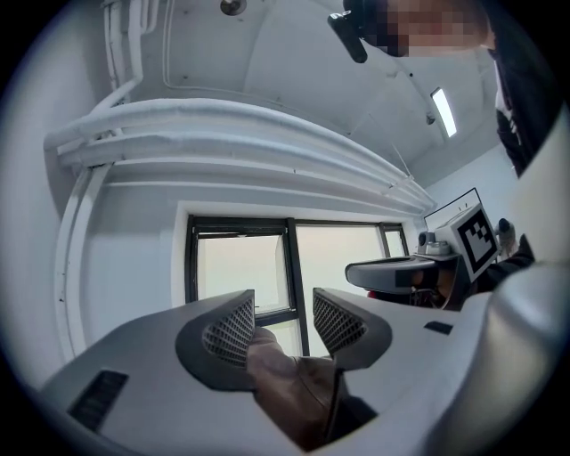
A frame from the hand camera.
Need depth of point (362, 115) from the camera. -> roughly 149.1 cm
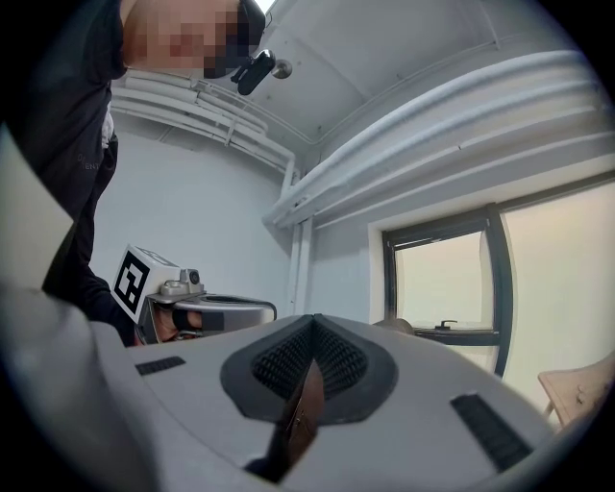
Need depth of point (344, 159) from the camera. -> roughly 78.0 cm
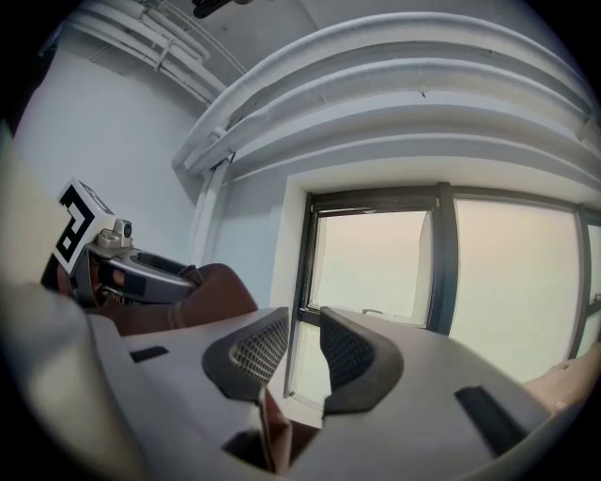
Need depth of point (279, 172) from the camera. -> roughly 92.6 cm
